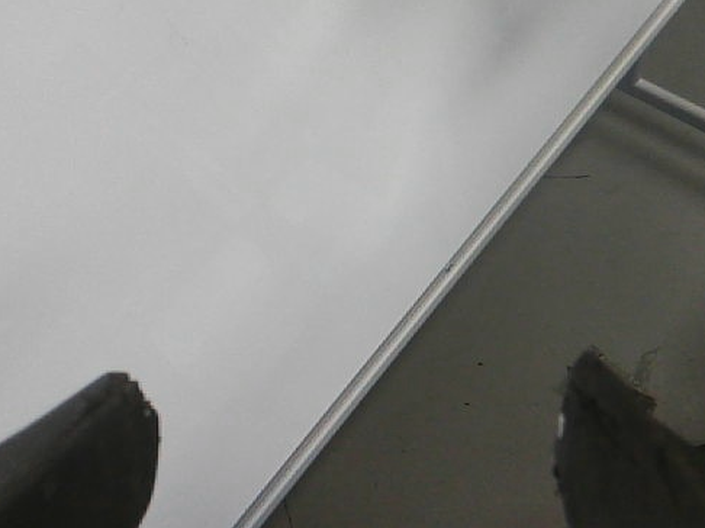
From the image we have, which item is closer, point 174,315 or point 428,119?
point 174,315

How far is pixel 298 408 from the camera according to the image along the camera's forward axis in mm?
452

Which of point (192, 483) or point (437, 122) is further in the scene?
point (437, 122)

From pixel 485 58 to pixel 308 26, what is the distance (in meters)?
0.13

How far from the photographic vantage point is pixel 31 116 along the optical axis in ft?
1.04

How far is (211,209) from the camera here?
38.0 cm

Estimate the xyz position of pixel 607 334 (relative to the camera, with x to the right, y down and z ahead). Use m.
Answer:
(0.402, 0.111, 1.125)

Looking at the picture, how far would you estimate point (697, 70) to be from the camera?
1.27m

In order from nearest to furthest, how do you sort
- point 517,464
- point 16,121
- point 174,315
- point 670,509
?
point 670,509 → point 16,121 → point 174,315 → point 517,464

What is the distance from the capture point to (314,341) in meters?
0.45

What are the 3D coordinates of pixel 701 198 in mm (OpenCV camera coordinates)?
(579, -110, 1187)

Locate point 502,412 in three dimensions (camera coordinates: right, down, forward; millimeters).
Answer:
(234, 231, 1107)

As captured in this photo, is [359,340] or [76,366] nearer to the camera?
[76,366]

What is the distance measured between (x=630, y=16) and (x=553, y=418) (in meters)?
0.71

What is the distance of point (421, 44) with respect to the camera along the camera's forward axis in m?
0.43

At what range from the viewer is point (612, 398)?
9.9cm

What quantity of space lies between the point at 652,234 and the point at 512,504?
0.49 meters

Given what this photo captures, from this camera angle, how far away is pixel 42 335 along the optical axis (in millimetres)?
346

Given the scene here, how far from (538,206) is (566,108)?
0.73 metres

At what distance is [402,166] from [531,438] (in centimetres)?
75.5

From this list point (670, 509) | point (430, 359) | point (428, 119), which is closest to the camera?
point (670, 509)

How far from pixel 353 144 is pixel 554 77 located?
0.17 m

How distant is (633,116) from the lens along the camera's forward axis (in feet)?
4.14
